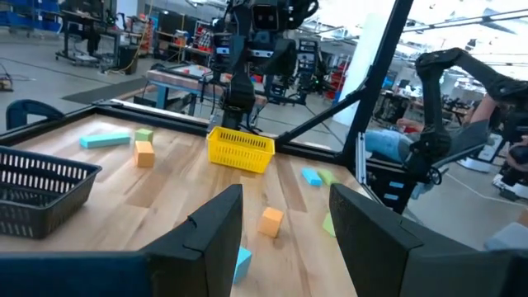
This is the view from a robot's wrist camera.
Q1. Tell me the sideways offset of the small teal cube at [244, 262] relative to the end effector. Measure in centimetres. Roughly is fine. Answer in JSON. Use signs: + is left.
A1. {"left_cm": 4}

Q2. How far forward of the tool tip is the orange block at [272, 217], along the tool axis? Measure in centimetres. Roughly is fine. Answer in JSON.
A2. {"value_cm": 25}

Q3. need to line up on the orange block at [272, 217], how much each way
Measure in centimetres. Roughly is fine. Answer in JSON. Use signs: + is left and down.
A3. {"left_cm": 0, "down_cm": 18}

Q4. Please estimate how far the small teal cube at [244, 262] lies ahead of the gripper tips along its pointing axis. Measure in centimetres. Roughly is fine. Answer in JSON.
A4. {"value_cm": 15}

